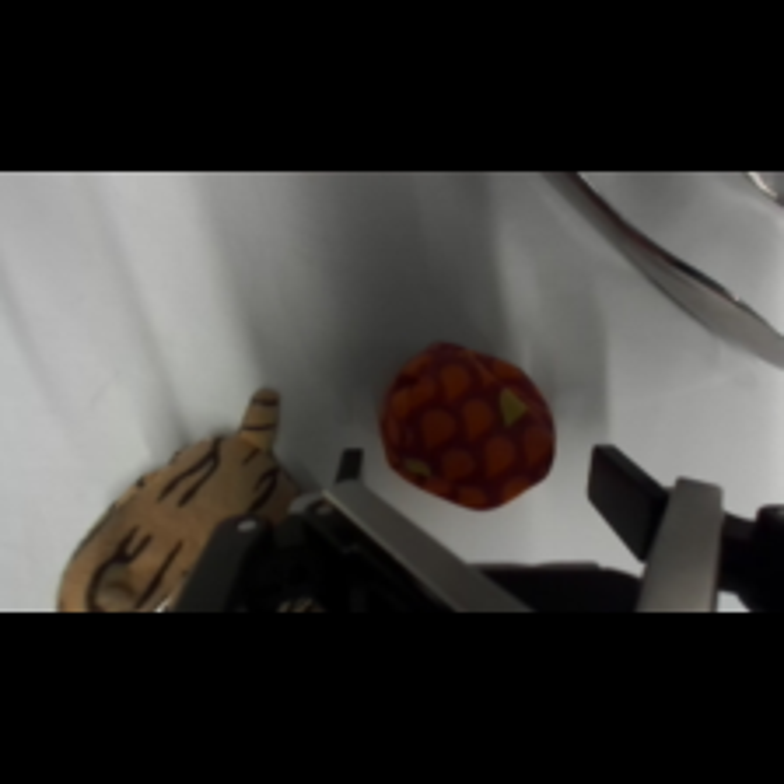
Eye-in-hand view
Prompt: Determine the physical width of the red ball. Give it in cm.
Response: Side to side, the width of the red ball is about 6 centimeters.

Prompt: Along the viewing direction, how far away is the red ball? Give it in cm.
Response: Relative to the camera, the red ball sits at a depth of 15 centimeters.

